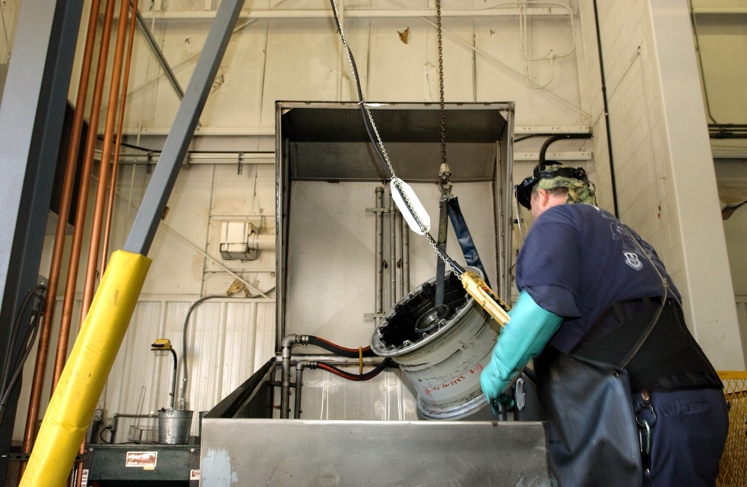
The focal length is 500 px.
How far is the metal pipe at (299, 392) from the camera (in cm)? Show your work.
Endpoints: (312, 360), (293, 417)
Actual span ≈ 36.9 cm
Apparent span = √((312 - 293)² + (417 - 360)²) = 60 px
Depth = focal length · actual span / apparent span = 500 · 36.9 / 60 = 307.5 cm
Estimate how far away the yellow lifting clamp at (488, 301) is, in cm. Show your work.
Endpoints: (463, 273), (509, 321)
Actual span ≈ 23.9 cm
Apparent span = √((509 - 463)² + (321 - 273)²) = 66 px
Depth = focal length · actual span / apparent span = 500 · 23.9 / 66 = 181.1 cm
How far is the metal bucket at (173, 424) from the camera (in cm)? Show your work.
Endpoints: (175, 409), (175, 444)
Actual span ≈ 22.6 cm
Apparent span = 444 - 409 = 35 px
Depth = focal length · actual span / apparent span = 500 · 22.6 / 35 = 322.9 cm
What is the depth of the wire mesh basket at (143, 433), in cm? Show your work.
Endpoints: (128, 434), (158, 435)
Actual span ≈ 22.7 cm
Apparent span = √((158 - 128)² + (435 - 434)²) = 30 px
Depth = focal length · actual span / apparent span = 500 · 22.7 / 30 = 378.3 cm
